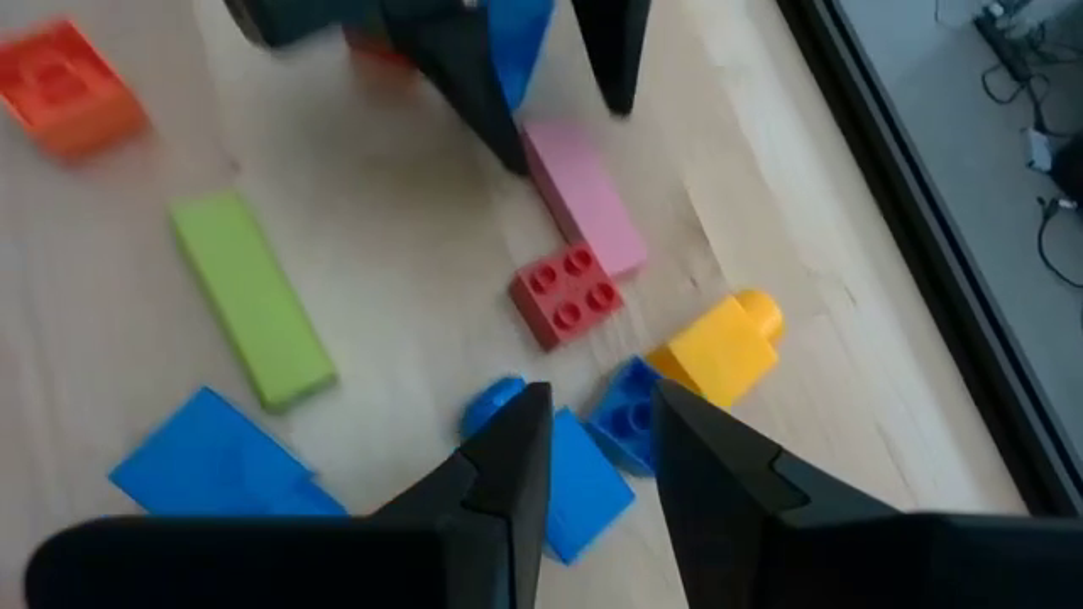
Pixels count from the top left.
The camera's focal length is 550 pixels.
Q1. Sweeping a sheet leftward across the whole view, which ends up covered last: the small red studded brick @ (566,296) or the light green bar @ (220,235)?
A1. the light green bar

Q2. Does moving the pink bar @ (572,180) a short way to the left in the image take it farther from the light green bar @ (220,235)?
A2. no

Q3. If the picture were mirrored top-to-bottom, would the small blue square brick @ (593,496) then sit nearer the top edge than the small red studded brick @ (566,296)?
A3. yes

